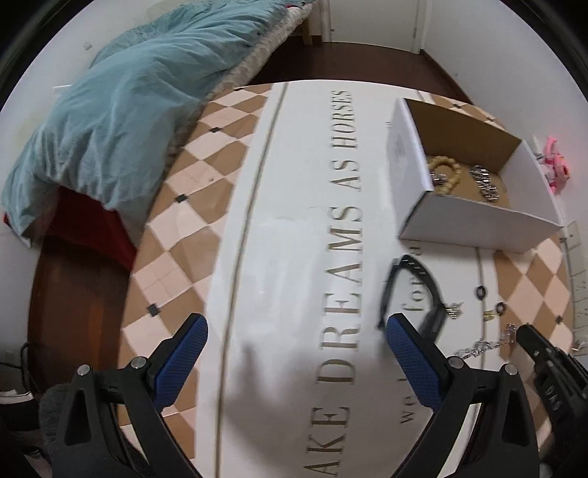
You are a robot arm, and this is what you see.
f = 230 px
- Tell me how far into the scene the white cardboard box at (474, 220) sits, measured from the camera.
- 132 mm
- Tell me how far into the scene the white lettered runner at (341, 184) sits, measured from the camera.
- 209 mm
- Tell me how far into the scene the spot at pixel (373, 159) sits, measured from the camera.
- 218 mm
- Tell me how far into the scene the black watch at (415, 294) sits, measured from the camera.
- 163 mm
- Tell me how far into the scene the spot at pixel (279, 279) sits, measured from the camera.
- 179 mm
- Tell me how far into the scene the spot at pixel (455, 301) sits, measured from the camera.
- 155 mm
